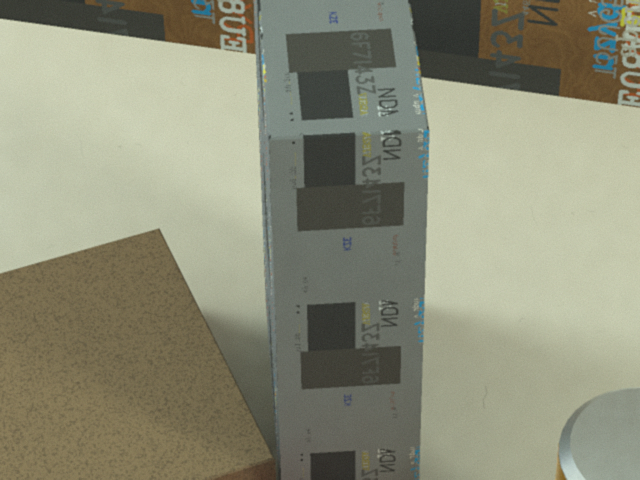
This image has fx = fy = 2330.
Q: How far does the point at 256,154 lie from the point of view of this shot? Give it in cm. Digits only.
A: 116.0
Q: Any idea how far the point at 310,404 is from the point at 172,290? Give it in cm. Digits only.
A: 13.1
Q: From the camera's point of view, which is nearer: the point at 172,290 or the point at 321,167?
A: point at 321,167
